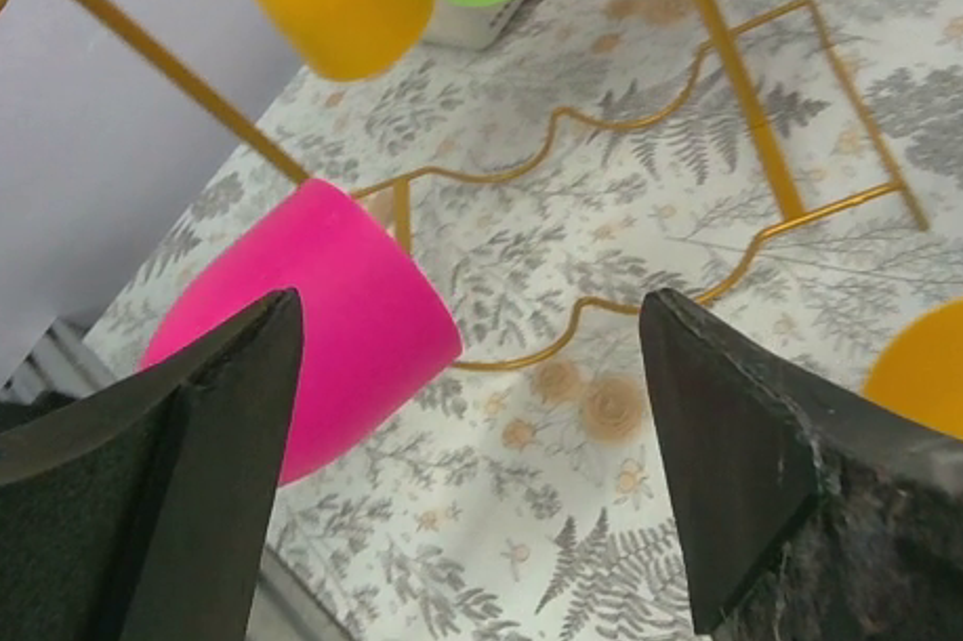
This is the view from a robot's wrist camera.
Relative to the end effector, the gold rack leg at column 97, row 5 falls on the left.
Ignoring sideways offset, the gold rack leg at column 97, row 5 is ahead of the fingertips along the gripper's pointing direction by 20.2 centimeters.
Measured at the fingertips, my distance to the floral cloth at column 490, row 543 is 33.6 centimeters.
